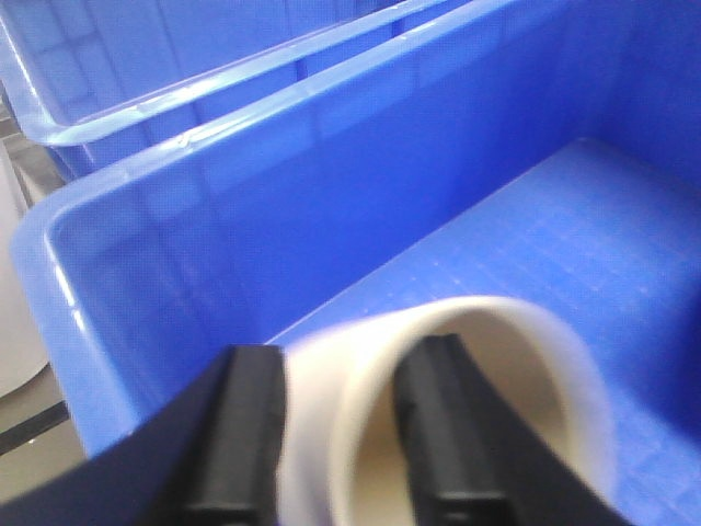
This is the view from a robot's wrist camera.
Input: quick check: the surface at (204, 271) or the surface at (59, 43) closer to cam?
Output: surface at (204, 271)
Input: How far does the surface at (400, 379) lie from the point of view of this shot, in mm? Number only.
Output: 104
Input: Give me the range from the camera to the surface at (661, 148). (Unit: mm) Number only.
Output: 419
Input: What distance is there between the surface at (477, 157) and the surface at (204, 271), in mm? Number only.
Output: 212
